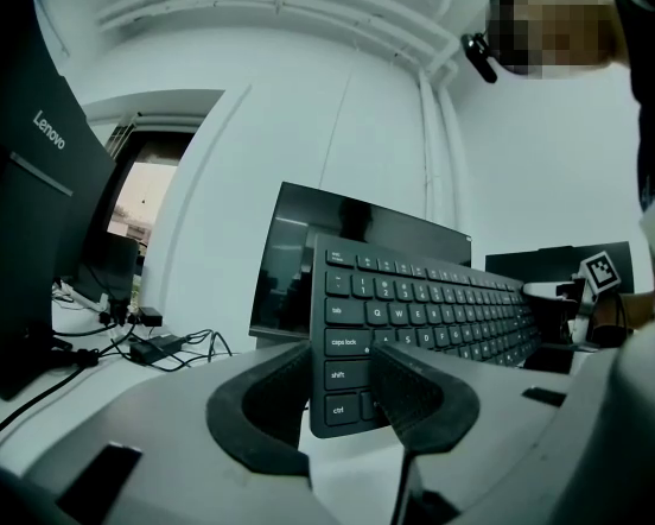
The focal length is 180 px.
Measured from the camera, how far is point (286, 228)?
15.70 inches

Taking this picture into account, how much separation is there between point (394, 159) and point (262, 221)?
686mm

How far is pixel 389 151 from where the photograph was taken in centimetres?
77.3

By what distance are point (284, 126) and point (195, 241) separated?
0.599 meters

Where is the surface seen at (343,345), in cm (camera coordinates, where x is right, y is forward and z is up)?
(0.9, 9.8, -4.8)

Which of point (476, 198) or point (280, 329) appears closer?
point (280, 329)

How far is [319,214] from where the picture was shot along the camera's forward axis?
0.417 metres

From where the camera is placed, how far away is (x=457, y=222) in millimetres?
773

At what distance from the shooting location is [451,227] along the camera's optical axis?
0.785m

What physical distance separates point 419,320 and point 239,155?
800 millimetres

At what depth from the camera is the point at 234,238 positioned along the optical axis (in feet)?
1.898

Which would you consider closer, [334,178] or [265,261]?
[265,261]

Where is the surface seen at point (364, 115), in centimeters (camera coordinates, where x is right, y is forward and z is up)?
(18.8, 76.9, 77.8)

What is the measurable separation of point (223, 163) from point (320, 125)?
0.463 m

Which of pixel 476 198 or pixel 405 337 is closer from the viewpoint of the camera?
pixel 405 337

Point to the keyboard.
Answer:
(432, 305)

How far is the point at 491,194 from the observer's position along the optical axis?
0.793 metres

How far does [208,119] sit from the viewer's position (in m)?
0.566
